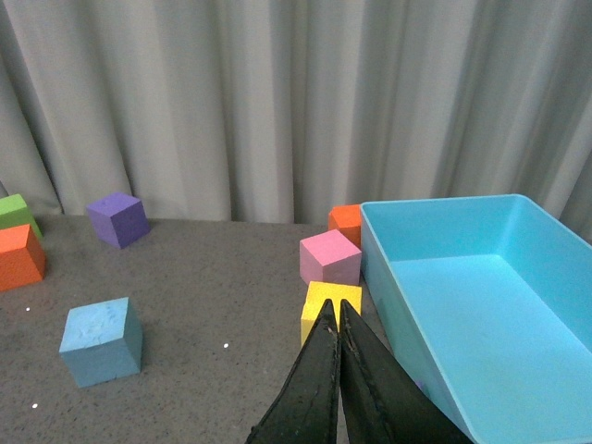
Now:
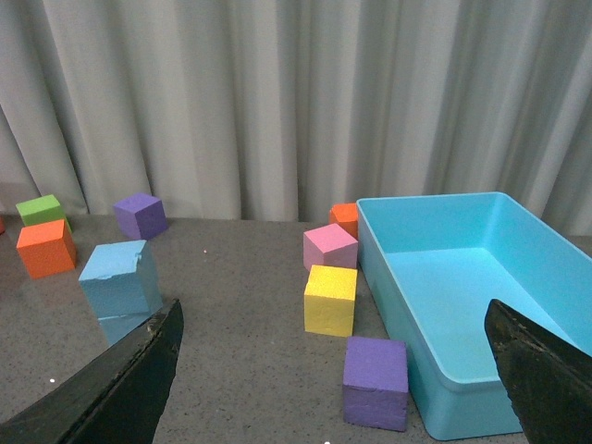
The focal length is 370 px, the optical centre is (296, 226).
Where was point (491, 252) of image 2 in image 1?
[506, 259]
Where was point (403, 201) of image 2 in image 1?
[412, 204]
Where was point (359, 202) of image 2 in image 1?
[362, 205]
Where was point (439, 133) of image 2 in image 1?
[451, 127]
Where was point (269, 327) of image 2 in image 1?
[261, 353]
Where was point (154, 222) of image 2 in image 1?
[133, 225]
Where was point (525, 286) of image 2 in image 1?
[548, 301]
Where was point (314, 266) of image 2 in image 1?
[312, 283]
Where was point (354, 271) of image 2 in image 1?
[358, 289]
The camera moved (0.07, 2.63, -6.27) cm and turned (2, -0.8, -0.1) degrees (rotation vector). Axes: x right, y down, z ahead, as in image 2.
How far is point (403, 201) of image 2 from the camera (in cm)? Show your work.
Same point in image 1: (412, 204)
Lens distortion: small
Corrected for the turn = (412, 204) rotated by (-2, 0.8, 0.1) degrees = (418, 217)
Shift in y = 217 - 201 = 16 px
Pixels from centre = 217 - 226 = -9 px
Depth = (focal length * move down - pixels from centre * move ahead) / shift = (370 * 2.63 - (-9) * (-6.27)) / 16 = (973.1 - 56.43) / 16 = 916.67 / 16 = 57.3 cm
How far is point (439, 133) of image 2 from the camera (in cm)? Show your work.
Same point in image 1: (451, 127)
Lens distortion: small
Corrected for the turn = (451, 127) rotated by (-2, 0.8, 0.1) degrees = (456, 140)
Shift in x = 456 - 439 = 17 px
Pixels from centre = 456 - 296 = 160 px
Depth = (focal length * move right - pixels from centre * move ahead) / shift = (370 * 0.07 - 160 * (-6.27)) / 17 = (25.9 - (-1003.2)) / 17 = 1029.1 / 17 = 60.5 cm
